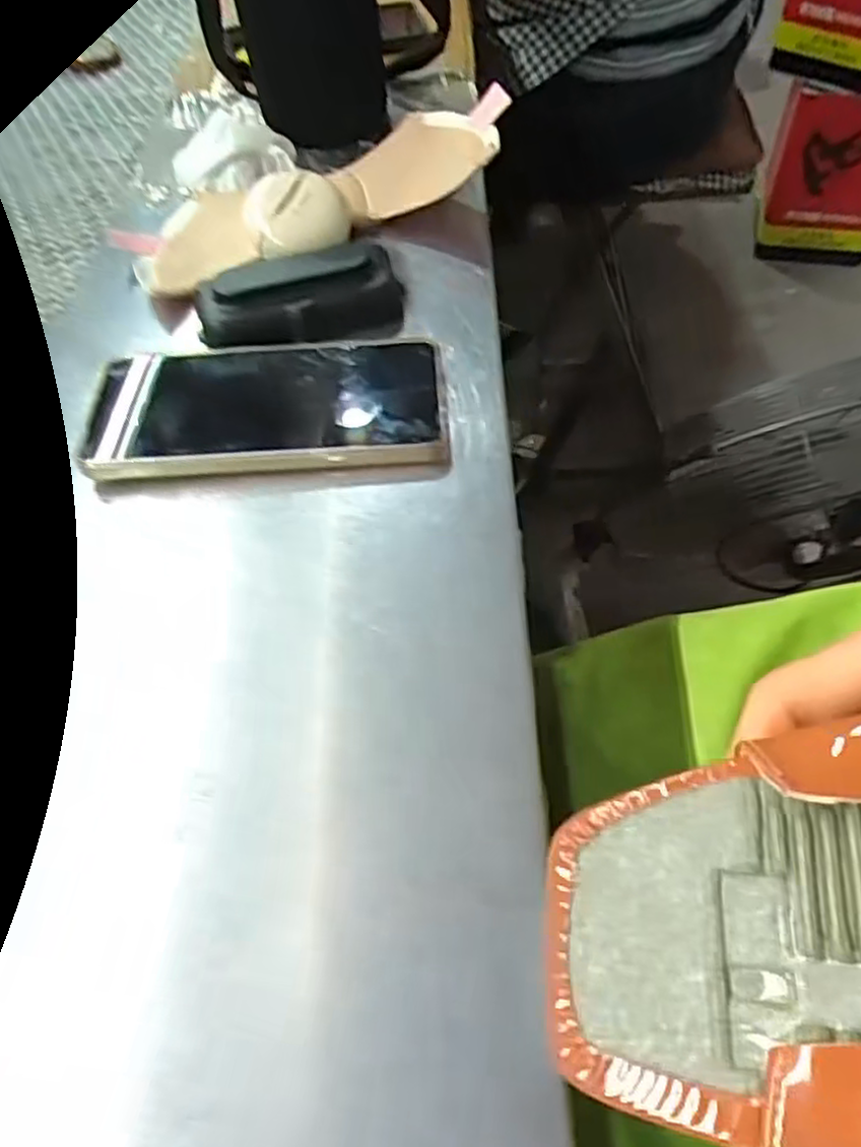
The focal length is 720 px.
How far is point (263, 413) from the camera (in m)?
0.324
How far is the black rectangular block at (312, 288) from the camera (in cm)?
36.8
